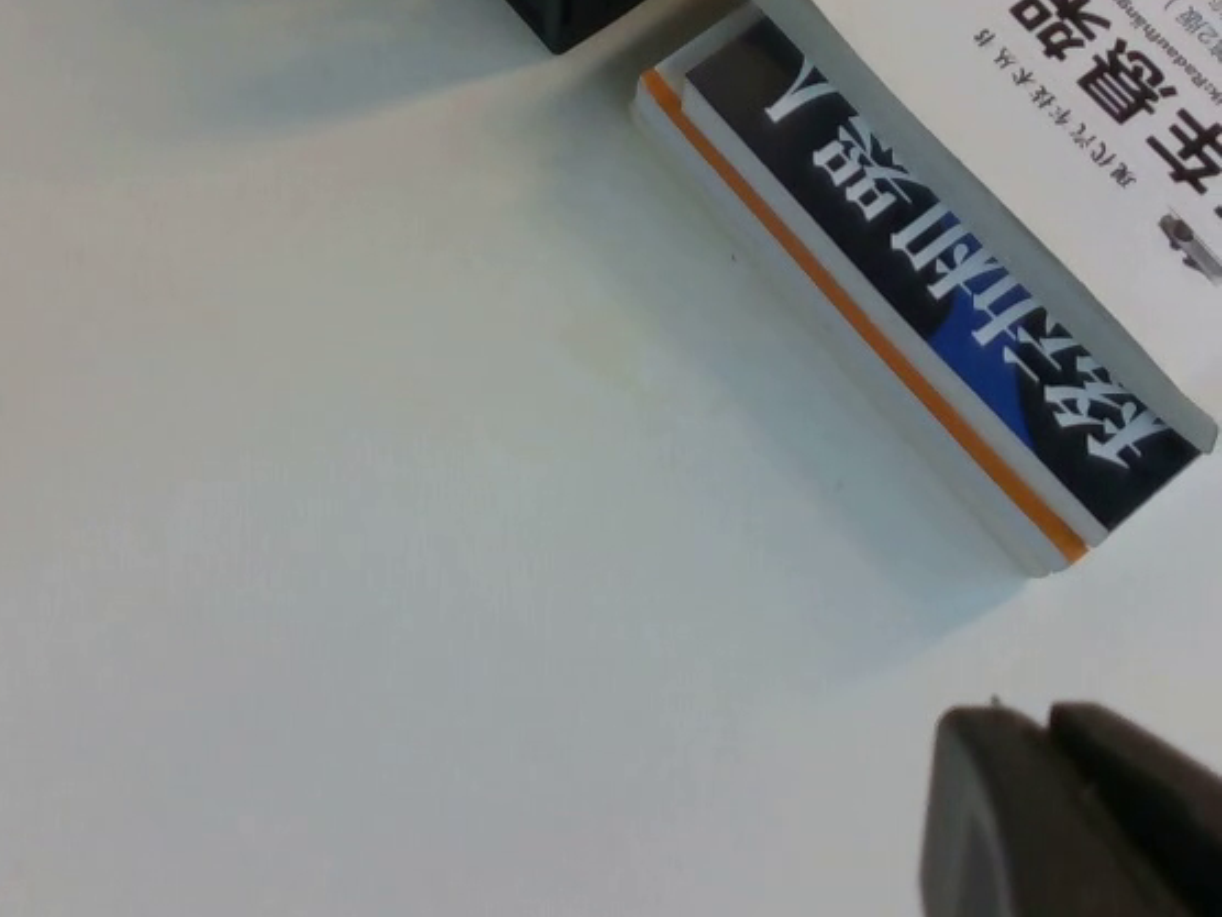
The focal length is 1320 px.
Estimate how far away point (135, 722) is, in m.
0.39
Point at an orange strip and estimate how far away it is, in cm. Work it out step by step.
Position in the image: (1073, 546)
Edges: (645, 78), (1079, 557)
Apparent span = sqrt((1079 - 645)^2 + (557 - 78)^2) = 646 px
Actual span ≈ 19.2 cm
Distance = focal length * actual span / apparent span = 1320 * 19.2 / 646 = 39.2 cm
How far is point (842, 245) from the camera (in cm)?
38.5
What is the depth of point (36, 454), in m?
0.42
